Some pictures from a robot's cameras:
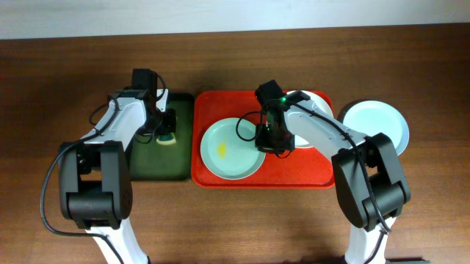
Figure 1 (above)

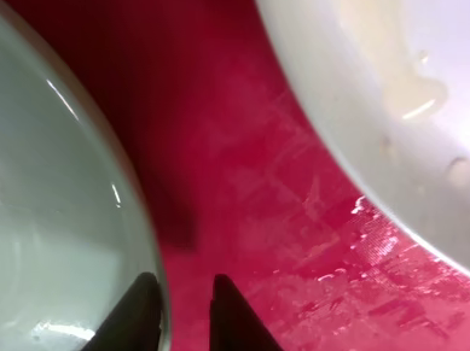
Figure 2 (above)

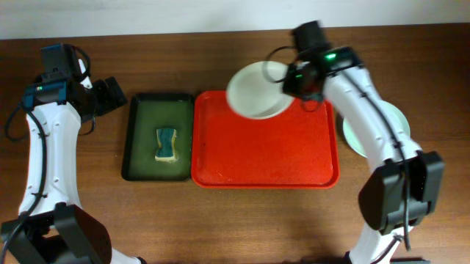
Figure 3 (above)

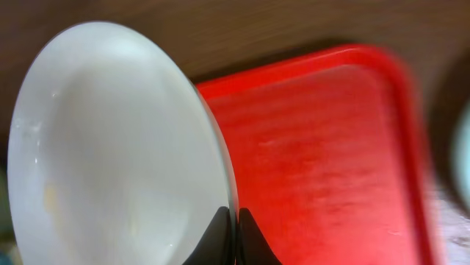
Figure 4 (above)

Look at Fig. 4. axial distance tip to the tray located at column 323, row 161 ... 130mm
